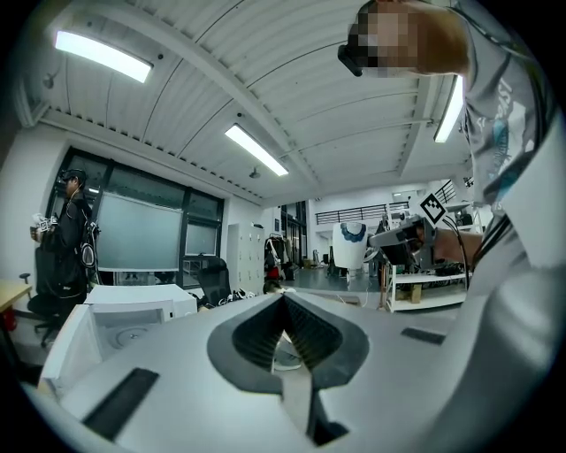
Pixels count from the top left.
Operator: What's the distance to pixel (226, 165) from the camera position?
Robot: 2.50 m
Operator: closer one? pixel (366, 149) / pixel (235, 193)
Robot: pixel (366, 149)
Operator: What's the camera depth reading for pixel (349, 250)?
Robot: 0.25 m
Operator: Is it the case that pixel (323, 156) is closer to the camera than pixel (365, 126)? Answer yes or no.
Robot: no
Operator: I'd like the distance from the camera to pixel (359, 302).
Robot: 2.47 m
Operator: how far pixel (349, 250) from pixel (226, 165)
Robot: 2.92 m
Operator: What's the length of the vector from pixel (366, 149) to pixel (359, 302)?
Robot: 3.10 m
